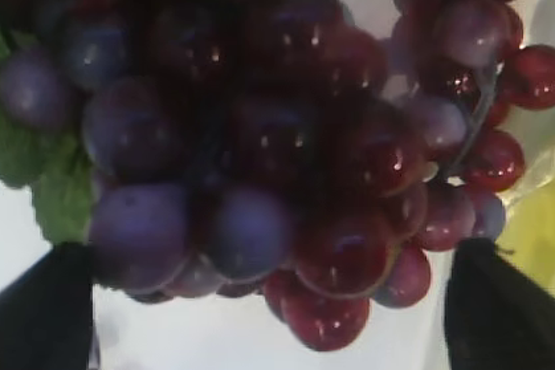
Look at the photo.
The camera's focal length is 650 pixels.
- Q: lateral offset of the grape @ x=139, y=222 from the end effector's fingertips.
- Left by 2.2cm.
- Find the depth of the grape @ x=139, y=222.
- 10.9cm.
